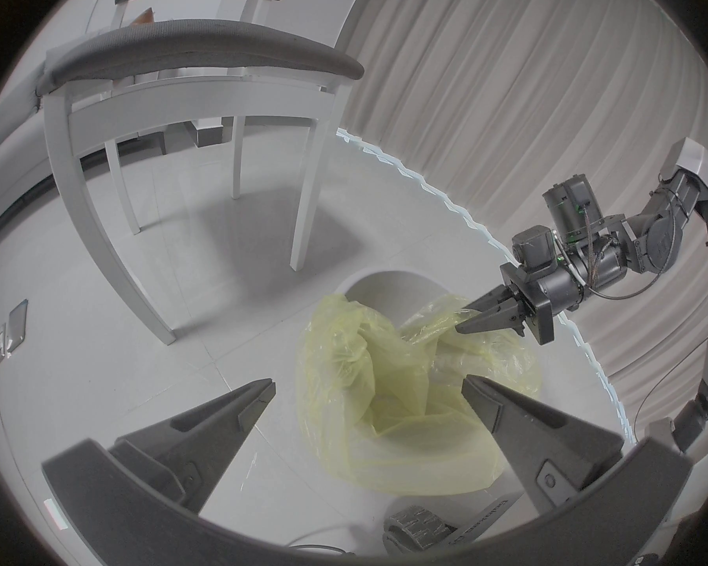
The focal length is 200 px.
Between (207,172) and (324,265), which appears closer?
(324,265)

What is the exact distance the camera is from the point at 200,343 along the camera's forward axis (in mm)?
331

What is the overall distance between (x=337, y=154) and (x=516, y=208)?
3.812 ft

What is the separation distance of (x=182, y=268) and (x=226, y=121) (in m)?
1.362

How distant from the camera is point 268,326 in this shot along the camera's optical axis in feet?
1.317

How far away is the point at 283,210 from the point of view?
0.640 meters

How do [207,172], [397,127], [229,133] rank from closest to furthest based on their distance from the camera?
[207,172] → [229,133] → [397,127]

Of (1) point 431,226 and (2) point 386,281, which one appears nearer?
(2) point 386,281

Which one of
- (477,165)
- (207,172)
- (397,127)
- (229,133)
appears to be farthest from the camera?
(397,127)

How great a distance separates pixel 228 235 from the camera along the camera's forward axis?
0.505m

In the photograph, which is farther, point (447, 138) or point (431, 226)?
point (447, 138)

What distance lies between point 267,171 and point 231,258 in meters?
0.512

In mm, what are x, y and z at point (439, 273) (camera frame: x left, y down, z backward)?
(-318, -34, -720)

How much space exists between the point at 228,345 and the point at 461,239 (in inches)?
42.95

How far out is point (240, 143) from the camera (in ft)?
1.538

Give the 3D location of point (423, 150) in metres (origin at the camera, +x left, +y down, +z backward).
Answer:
(-0.483, -0.939, -1.237)

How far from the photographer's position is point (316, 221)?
66.6 cm

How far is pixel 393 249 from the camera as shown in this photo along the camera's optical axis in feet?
2.319

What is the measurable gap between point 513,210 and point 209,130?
1740 millimetres

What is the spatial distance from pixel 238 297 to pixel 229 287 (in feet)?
0.116

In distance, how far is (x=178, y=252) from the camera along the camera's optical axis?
418mm

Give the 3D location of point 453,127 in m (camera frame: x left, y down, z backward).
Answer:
(-0.644, -1.021, -1.037)

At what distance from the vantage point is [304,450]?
0.934 ft
